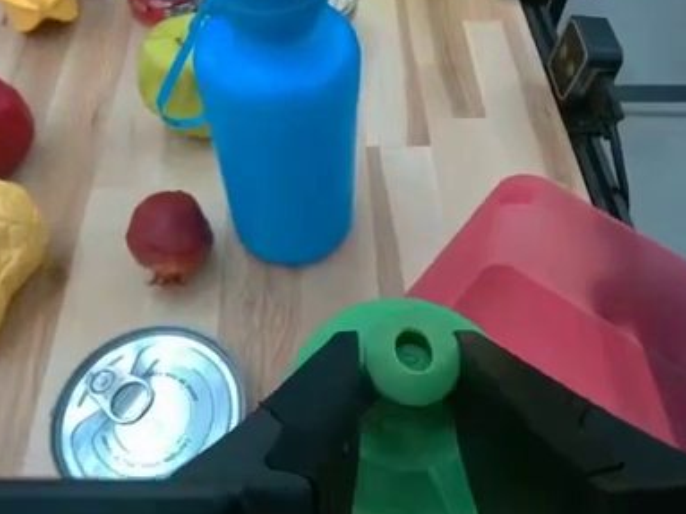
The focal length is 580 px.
How wide is the pomegranate where the fingers would close on it? No need to be exact. Tell me briefly.
It measures about 42 millimetres.
Which one is deeper in the image, the green bottle or the red container? Tell me briefly.
It would be the red container.
i need the depth for the pomegranate
No need to be exact. Tell me briefly.
308 millimetres from the camera.
